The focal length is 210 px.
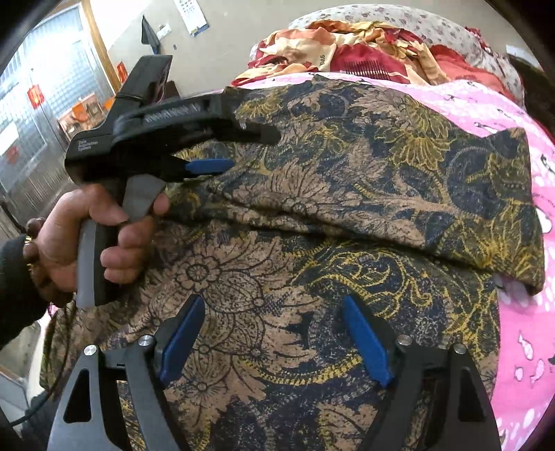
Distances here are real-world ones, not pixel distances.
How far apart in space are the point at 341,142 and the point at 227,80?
1533 millimetres

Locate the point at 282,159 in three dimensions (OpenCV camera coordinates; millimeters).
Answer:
(8, -77, 198)

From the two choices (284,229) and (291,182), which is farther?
(291,182)

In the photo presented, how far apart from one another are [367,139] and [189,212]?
0.186m

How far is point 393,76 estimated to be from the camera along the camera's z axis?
44.6cm

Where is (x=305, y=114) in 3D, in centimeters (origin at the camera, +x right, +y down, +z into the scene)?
(3.6, -14.7, 22.0)

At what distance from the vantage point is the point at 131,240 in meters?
0.130

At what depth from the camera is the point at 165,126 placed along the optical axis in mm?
99

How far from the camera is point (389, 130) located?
0.167m

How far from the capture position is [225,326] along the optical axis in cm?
11.5

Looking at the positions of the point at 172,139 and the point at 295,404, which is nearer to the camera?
the point at 295,404

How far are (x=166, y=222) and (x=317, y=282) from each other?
16.6 cm

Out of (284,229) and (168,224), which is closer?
(284,229)

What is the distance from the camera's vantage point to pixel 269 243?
150mm

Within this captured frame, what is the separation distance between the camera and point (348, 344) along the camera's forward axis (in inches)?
3.53

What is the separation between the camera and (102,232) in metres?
0.122

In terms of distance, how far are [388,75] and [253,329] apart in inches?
29.92

